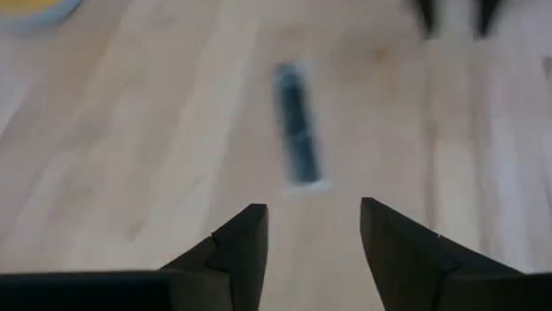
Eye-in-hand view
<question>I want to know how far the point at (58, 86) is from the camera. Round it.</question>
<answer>10in</answer>
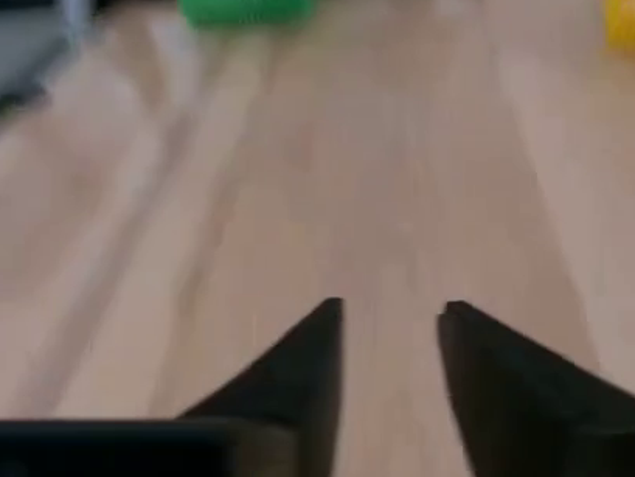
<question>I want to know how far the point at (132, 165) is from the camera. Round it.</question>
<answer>14in</answer>
